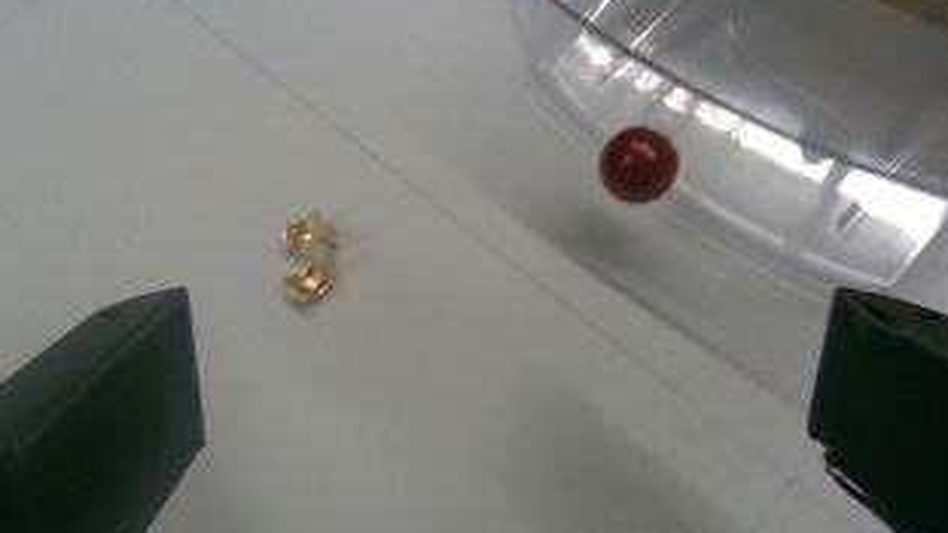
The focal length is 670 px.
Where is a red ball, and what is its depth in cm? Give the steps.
Pixel: (641, 156)
Opposite edges: (602, 165), (678, 165)
Size in pixels = 678 - 602 = 76 px
Actual size ≈ 1.6 cm
Distance from the camera = focal length * actual size / size in pixels = 670 * 1.6 / 76 = 14.1 cm
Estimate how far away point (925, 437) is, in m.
0.074
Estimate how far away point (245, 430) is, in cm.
16.2
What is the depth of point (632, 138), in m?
0.145
